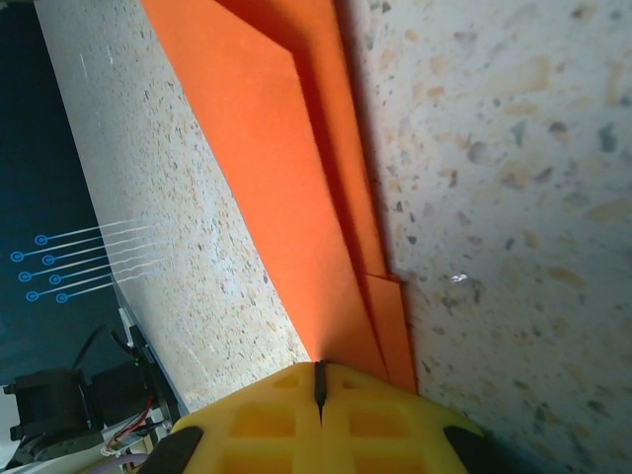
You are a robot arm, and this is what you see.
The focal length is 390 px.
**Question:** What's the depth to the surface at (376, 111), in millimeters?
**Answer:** Somewhere near 63 mm.

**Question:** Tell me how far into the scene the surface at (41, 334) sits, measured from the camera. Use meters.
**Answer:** It's about 0.682 m away.

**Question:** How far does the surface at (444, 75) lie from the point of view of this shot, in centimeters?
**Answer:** 5.1 cm from the camera.

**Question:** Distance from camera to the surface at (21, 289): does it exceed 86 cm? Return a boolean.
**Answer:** false

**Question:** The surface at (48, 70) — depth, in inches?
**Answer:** I'd estimate 23.8 in.

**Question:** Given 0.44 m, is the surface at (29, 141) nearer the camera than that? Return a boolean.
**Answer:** false

